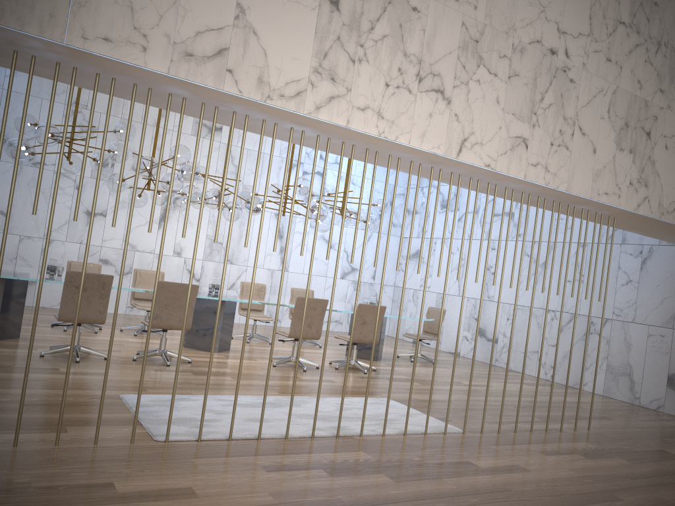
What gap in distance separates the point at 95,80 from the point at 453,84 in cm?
287

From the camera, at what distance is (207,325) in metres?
8.39

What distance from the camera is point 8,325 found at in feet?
23.5

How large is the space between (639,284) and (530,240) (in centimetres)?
236

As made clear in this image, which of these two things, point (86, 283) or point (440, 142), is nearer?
point (440, 142)

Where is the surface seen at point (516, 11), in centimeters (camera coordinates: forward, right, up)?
(539, 165, 223)

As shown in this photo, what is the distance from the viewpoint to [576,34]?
5829 millimetres

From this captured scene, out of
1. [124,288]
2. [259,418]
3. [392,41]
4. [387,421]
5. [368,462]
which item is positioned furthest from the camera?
[124,288]

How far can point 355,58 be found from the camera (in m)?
4.53

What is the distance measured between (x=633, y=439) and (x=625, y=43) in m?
4.33

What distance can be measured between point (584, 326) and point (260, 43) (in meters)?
8.03

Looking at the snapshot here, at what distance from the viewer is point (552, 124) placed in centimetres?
570

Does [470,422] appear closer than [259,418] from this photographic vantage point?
No

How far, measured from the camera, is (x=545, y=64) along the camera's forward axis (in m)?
5.62

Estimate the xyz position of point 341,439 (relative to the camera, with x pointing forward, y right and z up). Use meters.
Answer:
(4.87, 0.04, -1.56)

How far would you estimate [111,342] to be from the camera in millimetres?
3955

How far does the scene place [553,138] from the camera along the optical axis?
5720 millimetres

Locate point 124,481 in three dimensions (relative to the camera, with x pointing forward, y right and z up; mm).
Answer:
(3394, -1238, -1326)

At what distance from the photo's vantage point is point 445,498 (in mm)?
3851

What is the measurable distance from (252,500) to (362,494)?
74 cm

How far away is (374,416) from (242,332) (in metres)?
5.79

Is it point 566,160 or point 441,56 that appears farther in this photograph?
point 566,160

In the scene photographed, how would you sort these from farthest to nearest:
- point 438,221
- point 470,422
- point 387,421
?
point 438,221 > point 470,422 > point 387,421
